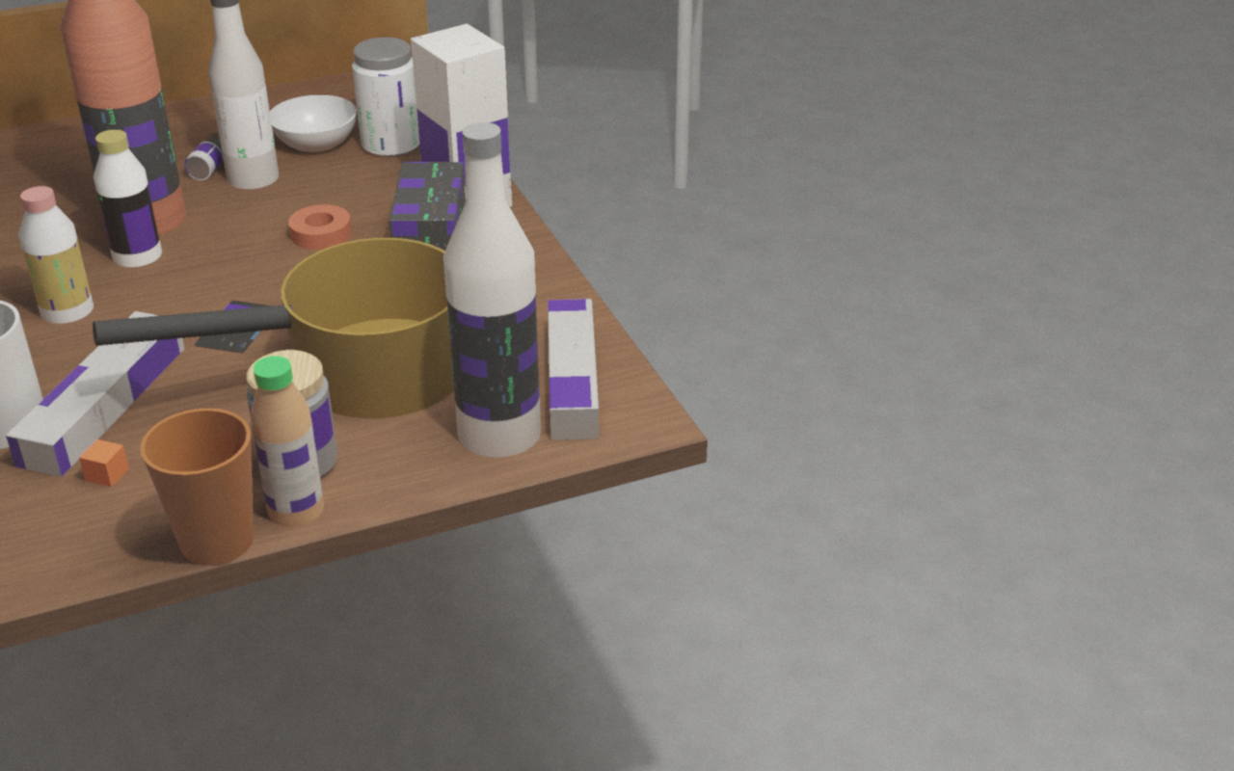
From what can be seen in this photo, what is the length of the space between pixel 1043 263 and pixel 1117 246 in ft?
0.575

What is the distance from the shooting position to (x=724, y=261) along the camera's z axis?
287.9 centimetres

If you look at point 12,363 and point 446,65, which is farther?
point 446,65

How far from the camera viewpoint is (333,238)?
160.9 centimetres

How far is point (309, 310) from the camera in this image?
143.5 centimetres

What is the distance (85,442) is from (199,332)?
145 millimetres

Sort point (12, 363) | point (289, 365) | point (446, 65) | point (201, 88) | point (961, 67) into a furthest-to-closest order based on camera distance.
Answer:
point (961, 67), point (201, 88), point (446, 65), point (12, 363), point (289, 365)

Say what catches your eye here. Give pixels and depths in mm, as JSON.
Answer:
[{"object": "jar", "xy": [386, 96], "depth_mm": 1736}, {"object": "bottle", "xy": [53, 258], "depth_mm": 1451}]

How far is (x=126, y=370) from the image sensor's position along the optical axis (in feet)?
4.475

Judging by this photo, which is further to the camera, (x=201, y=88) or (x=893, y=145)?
(x=893, y=145)

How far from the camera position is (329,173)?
1.753 meters

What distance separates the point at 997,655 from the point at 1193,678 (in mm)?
260

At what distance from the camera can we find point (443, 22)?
12.651 ft

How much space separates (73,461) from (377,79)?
627 millimetres

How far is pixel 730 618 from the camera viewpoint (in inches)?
82.30

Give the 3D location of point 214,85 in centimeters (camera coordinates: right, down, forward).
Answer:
(-45.1, -33.7, 165.6)

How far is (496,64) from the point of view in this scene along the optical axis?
1.580 m

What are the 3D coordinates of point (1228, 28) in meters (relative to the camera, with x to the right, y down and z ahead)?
(1.583, -0.924, 3.821)
